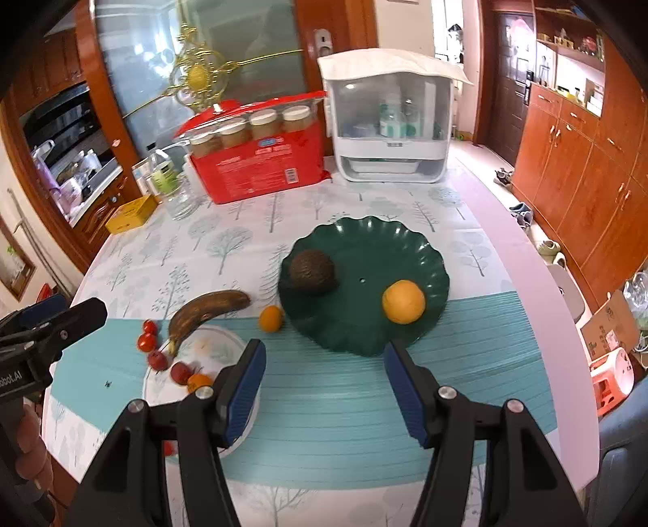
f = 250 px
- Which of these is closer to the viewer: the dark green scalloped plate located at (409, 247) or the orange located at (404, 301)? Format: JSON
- {"estimate": "orange"}
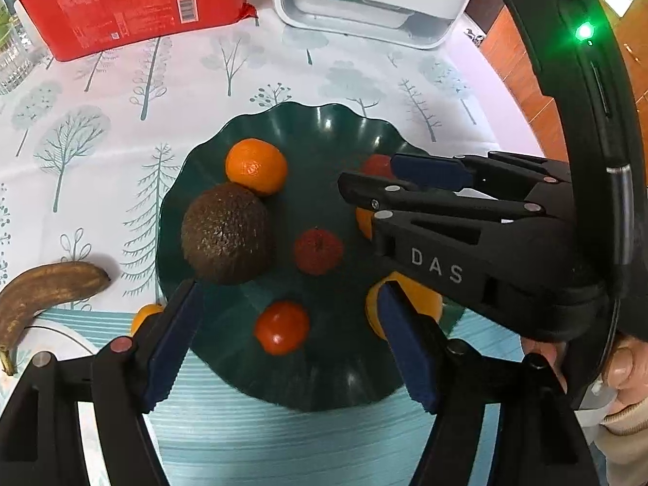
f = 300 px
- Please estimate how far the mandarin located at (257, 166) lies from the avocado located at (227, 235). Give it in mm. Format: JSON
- {"estimate_mm": 57}
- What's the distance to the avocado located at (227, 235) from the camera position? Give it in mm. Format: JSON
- {"estimate_mm": 165}
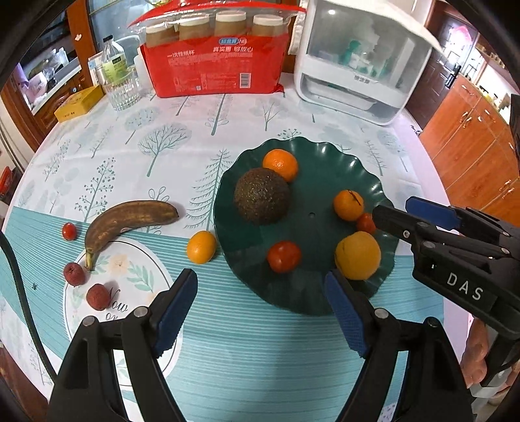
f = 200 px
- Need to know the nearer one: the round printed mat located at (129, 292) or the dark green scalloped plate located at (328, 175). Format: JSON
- {"estimate": "round printed mat"}
